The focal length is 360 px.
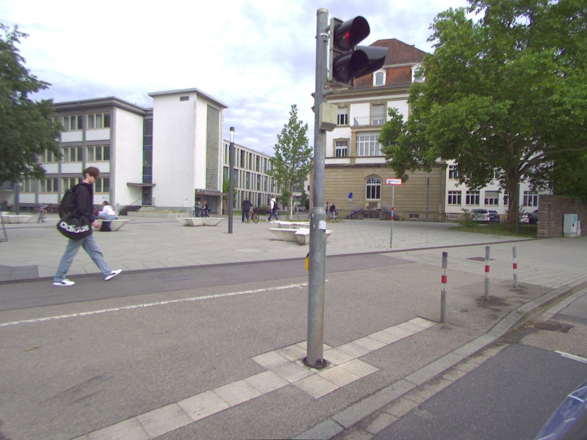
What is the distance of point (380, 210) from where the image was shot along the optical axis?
38.7 m

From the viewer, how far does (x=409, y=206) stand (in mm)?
39024

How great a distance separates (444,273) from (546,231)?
608 inches

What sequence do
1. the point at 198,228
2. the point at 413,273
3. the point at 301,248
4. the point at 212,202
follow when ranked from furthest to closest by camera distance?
the point at 212,202, the point at 198,228, the point at 301,248, the point at 413,273

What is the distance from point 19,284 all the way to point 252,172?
7084 cm

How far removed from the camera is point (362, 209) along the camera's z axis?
39365mm

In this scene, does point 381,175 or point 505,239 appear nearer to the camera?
point 505,239

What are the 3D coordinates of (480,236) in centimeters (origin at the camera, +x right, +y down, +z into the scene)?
(943, 81, 1860)

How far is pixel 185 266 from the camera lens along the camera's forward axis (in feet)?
25.8

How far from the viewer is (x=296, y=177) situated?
3127 centimetres

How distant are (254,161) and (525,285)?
71.6 meters

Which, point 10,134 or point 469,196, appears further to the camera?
point 469,196

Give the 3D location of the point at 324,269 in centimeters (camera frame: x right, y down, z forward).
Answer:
(69, 105, 808)

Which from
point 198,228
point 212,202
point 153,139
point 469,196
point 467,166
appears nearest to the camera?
point 198,228

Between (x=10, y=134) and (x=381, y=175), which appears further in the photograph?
(x=381, y=175)

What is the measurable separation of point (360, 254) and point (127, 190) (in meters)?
34.2

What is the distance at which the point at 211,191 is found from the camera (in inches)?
1514

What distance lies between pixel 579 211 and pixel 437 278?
21762 mm

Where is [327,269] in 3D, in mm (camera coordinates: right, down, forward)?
(736, 1053, 8083)

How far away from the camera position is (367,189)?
40877mm

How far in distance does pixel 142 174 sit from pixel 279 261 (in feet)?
118

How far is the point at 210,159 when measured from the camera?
4150 centimetres

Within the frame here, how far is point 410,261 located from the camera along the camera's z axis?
9.67 meters
